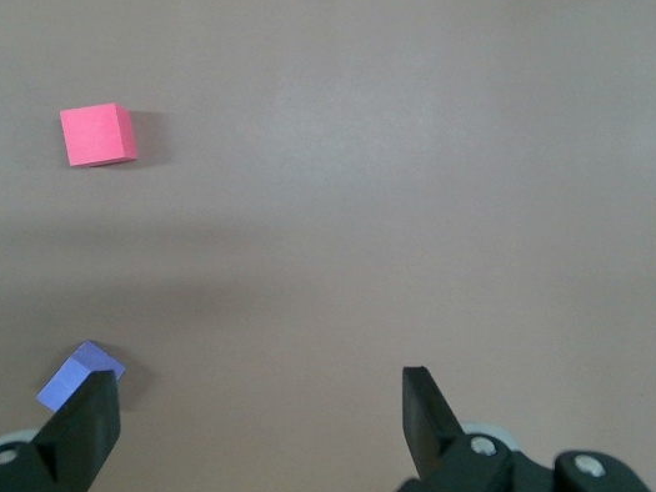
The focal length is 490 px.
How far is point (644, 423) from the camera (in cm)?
63.5
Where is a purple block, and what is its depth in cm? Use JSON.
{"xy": [89, 357], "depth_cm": 55.1}
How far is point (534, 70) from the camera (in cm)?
60.2
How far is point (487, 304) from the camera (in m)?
0.614
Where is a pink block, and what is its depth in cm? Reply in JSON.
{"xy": [98, 132], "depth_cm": 51.6}
